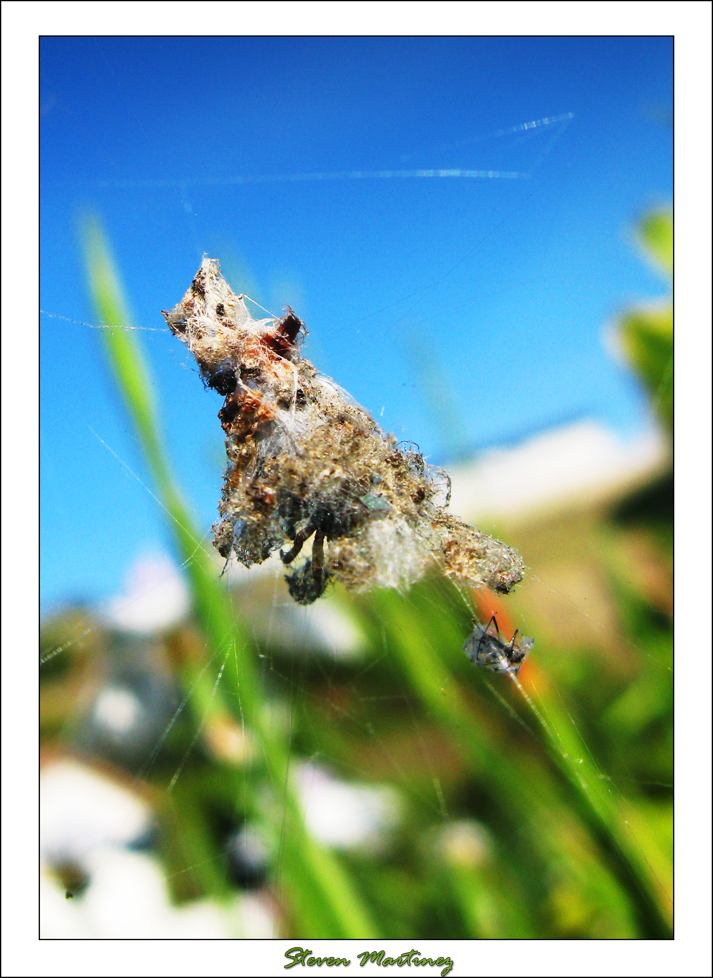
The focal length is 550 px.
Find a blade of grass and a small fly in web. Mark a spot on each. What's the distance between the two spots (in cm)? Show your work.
Blade of grass: at (219, 619), depth ≈ 7.2 cm
Small fly in web: at (496, 648), depth ≈ 5.1 cm
Offset across the image ≈ 3.1 cm
Depth offset = 7.2 − 5.1 = 2.1 cm
Distance = √(offset across the image² + depth offset²) = √(3.1² + 2.1²) = 3.7 cm
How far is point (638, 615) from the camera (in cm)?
7.5
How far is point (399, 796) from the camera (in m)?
0.084
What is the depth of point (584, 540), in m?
0.084
